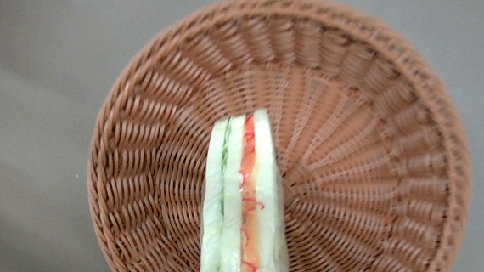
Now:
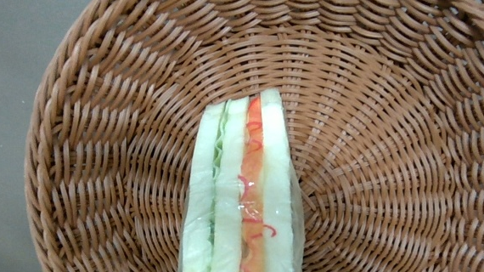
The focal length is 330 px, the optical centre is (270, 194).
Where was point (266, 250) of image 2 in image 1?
[257, 217]
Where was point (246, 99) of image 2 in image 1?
[244, 116]
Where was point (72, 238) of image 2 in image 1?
[119, 219]
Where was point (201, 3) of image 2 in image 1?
[212, 50]
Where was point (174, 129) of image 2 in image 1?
[191, 139]
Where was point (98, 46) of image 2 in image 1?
[140, 83]
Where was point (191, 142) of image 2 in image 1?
[204, 148]
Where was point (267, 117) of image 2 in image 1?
[258, 130]
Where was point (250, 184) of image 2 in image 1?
[246, 176]
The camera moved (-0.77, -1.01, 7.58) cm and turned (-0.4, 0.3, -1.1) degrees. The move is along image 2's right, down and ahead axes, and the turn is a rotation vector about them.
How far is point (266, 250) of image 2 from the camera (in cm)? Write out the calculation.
In image 1: (257, 217)
Lens distortion: small
Corrected for the turn = (257, 217) rotated by (0.4, -0.3, 1.1) degrees = (255, 214)
Disparity in y = 214 - 250 = -36 px
Pixels from centre = 214 - 194 = 20 px
Depth = (focal length * move down - pixels from centre * move ahead) / disparity = (330 * (-1.01) - 20 * 7.58) / (-36) = (-333.3 - 151.6) / (-36) = -484.9 / (-36) = 13.5 cm
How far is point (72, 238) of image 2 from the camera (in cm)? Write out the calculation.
In image 1: (119, 219)
Lens distortion: small
Corrected for the turn = (119, 219) rotated by (0.4, -0.3, 1.1) degrees = (117, 214)
Disparity in x = 117 - 72 = 45 px
Pixels from centre = 117 - 270 = -153 px
Depth = (focal length * move right - pixels from centre * move ahead) / disparity = (330 * (-0.77) - (-153) * 7.58) / 45 = (-254.1 - (-1159.74)) / 45 = 905.64 / 45 = 20.1 cm
